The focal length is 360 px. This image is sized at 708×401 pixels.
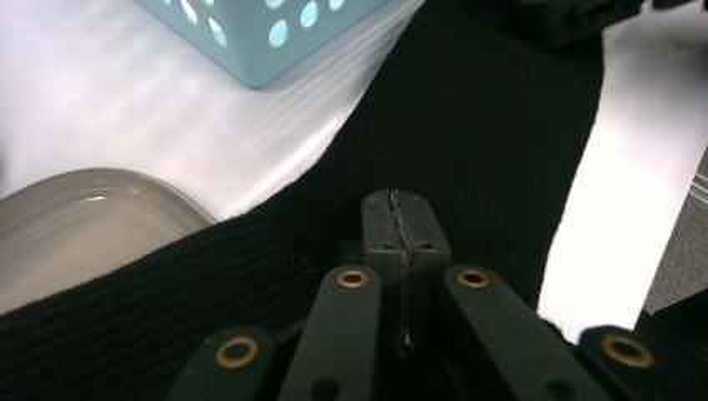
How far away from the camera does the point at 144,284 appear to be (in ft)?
0.303

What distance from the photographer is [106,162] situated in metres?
0.120

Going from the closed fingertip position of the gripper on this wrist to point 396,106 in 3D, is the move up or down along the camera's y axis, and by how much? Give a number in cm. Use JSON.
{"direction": "up", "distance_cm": 4.1}

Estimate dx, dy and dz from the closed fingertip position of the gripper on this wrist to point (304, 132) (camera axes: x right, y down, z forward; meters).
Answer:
(-0.028, -0.032, 0.020)

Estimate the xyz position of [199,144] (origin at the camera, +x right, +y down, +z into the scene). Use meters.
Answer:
(-0.055, -0.020, 0.127)

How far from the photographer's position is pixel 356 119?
0.123 m

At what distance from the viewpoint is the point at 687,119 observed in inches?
6.11

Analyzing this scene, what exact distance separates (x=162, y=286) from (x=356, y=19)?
130 mm

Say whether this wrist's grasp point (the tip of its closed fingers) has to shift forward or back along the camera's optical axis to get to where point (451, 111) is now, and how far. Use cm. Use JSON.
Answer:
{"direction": "forward", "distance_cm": 2.2}

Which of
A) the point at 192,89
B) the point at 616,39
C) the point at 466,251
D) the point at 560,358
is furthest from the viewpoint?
the point at 616,39

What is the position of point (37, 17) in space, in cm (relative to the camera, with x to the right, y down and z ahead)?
(-12.8, -7.4, 14.6)

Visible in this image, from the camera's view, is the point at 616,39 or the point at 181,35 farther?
the point at 616,39

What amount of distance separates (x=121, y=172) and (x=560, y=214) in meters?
0.148

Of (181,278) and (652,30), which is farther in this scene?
(652,30)

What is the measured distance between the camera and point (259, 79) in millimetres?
134

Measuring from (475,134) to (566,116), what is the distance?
4.1cm

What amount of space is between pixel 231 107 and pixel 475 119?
0.299ft

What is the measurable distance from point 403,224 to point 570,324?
72 mm

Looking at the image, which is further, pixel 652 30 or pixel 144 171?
pixel 652 30

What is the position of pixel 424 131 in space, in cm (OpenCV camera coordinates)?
(2.5, -2.5, 12.8)

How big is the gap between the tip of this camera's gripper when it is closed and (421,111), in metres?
0.046

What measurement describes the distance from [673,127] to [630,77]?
2.9 cm

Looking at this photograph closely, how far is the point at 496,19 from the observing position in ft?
0.522

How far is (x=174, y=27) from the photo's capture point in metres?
0.145

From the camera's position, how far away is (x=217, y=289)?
0.091 metres

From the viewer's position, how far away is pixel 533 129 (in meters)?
0.136

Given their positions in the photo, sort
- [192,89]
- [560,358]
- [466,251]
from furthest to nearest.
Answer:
1. [192,89]
2. [466,251]
3. [560,358]
